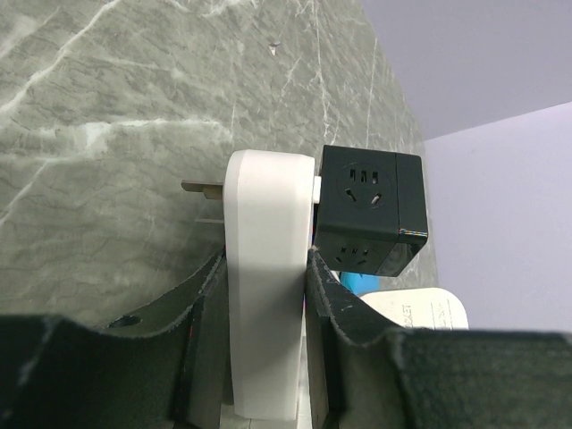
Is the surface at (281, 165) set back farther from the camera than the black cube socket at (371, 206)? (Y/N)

N

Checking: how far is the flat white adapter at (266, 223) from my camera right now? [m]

0.122

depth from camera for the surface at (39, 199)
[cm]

12.4

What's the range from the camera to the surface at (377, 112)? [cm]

52.5

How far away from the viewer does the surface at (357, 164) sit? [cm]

20.1

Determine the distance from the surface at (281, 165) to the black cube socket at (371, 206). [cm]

8.2

